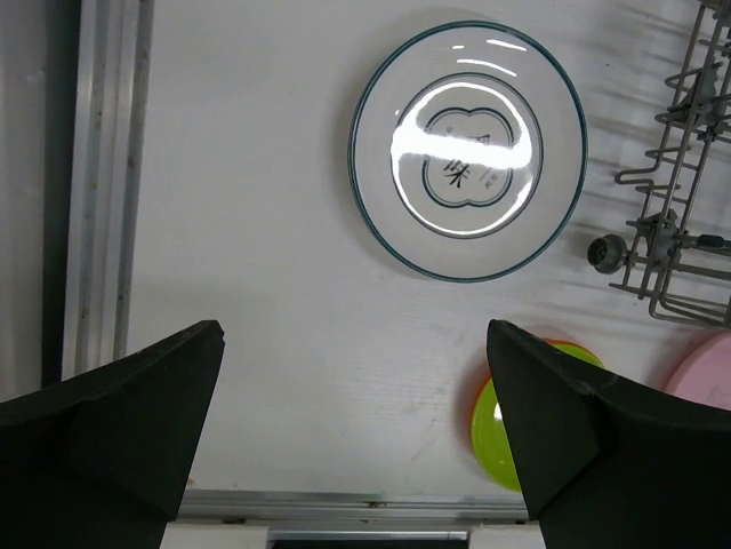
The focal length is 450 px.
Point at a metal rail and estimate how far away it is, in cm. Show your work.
Pixel: (109, 172)
Opposite edges: (70, 186), (138, 191)
Size in pixels = √((138 - 70)² + (191 - 186)²) = 68 px
Actual size ≈ 5.5 cm
Distance from the camera = focal length · actual size / size in pixels = 450 · 5.5 / 68 = 36.4 cm
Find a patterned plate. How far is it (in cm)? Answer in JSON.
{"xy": [468, 150], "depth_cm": 36.7}
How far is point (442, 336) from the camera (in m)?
0.407
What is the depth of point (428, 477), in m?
0.435
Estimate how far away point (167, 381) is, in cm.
11.2
